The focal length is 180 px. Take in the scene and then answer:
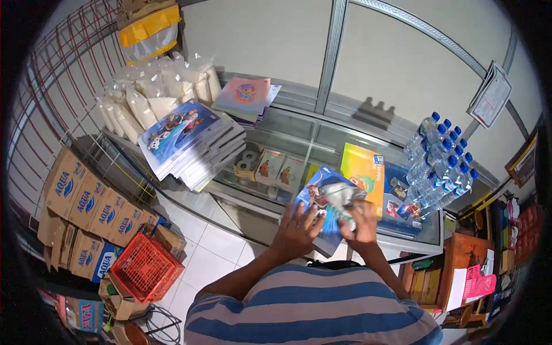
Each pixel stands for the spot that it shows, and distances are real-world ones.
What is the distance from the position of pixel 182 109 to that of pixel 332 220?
0.507 metres

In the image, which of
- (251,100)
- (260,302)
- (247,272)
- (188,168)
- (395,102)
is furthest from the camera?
(395,102)

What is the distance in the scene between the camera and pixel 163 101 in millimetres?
419

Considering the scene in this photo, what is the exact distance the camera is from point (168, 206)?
1.577 m

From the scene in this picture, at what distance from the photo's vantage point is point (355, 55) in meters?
0.970

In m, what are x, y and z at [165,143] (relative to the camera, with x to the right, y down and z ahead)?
(-0.275, -0.053, 0.369)

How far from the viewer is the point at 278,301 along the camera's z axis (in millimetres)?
235

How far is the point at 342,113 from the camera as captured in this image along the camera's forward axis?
1.151 meters

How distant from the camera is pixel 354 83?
40.63 inches

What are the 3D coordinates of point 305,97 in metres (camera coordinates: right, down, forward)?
(0.208, -0.512, 1.265)

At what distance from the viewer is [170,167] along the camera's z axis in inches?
14.26

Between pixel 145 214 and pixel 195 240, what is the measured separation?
1.705ft

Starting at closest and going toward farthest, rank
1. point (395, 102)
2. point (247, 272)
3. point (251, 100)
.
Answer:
point (247, 272) < point (251, 100) < point (395, 102)

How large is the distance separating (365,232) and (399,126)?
39.64 inches

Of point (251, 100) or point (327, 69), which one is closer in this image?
point (251, 100)

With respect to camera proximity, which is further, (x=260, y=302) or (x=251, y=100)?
(x=251, y=100)

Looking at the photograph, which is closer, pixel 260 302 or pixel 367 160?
pixel 260 302

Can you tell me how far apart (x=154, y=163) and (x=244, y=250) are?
123.4 cm

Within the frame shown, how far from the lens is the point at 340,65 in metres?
1.040

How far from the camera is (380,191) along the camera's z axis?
0.598 m

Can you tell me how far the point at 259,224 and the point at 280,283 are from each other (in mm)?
1019

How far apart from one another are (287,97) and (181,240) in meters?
1.491

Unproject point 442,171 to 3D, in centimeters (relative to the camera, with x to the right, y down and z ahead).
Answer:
(46.7, 2.0, 33.6)
